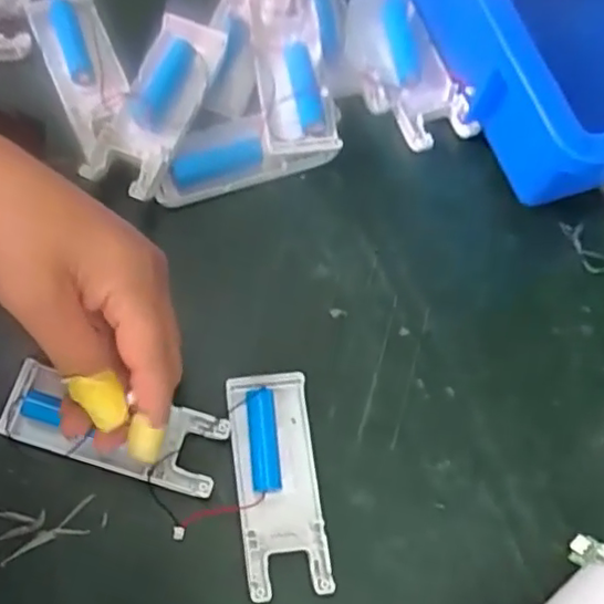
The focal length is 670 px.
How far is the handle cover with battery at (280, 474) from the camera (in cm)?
32.4
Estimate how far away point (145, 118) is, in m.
0.35
